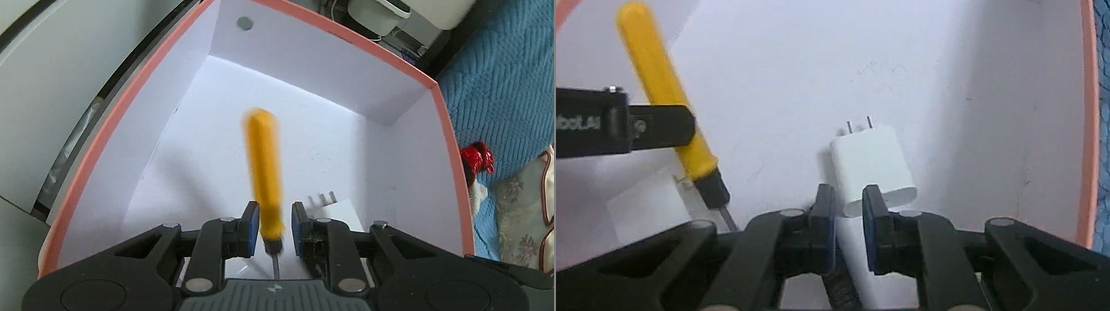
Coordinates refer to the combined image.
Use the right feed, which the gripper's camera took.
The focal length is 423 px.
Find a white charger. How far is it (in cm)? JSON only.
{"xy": [875, 166], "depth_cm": 24.2}
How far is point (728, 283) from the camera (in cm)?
6.5
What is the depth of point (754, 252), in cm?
7.7
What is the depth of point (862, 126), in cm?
29.2
